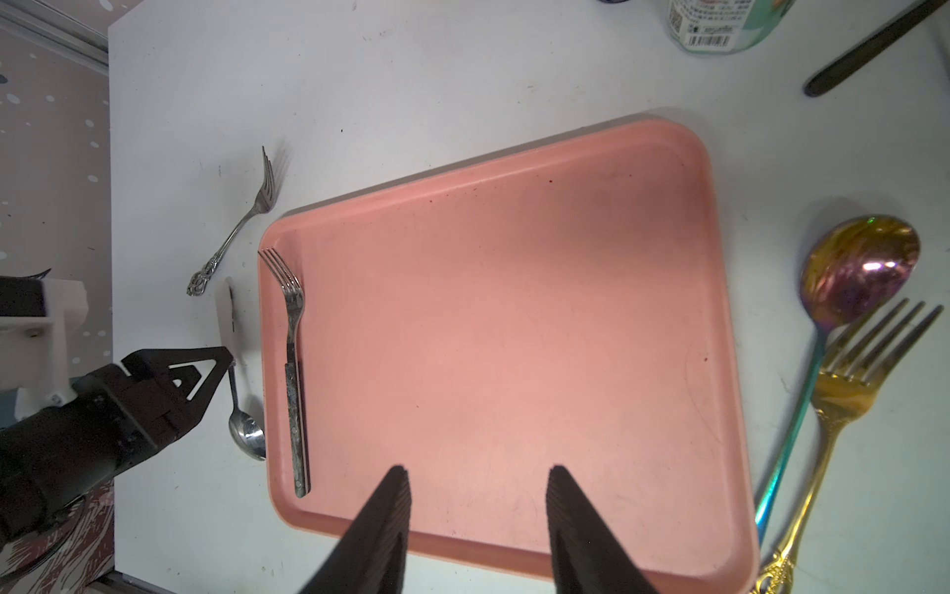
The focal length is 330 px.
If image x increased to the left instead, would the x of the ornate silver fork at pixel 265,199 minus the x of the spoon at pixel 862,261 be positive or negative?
positive
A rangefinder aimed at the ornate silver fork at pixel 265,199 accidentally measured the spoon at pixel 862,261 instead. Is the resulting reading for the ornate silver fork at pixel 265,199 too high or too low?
too low
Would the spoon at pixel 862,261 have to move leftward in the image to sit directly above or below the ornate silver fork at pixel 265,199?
yes
